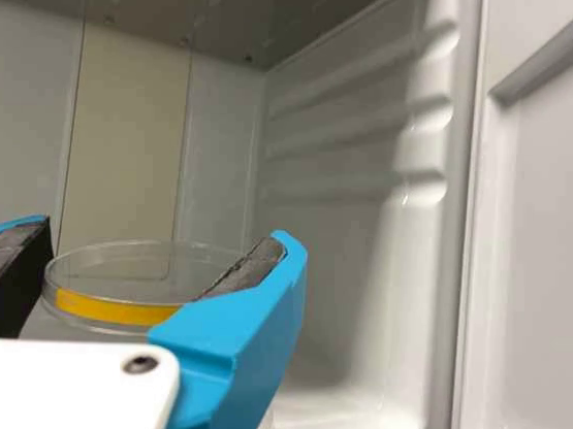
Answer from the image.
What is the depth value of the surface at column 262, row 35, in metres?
0.397 metres

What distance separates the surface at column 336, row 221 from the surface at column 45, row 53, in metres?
0.291 metres

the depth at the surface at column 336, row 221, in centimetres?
34.8 centimetres

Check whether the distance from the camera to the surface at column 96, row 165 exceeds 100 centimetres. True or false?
false

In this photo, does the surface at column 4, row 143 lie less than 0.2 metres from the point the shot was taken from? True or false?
false

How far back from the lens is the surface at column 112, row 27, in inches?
16.0 inches

